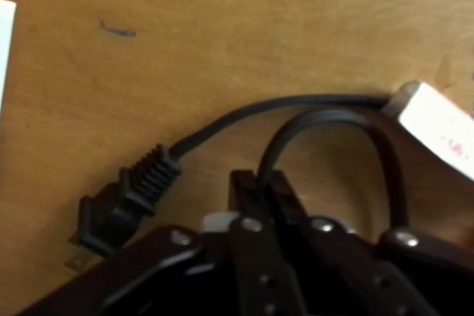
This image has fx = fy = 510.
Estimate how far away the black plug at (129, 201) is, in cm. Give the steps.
Physical size ≈ 4.6 cm
Opposite edges: (77, 240), (179, 165)
Size in the image = sqrt((179 - 77)^2 + (240 - 165)^2) = 127 px
Depth = focal length * physical size / size in the image = 510 * 4.6 / 127 = 18.5 cm
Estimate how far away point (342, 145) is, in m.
0.18
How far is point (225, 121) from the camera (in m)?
0.19
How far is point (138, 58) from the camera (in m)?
0.19
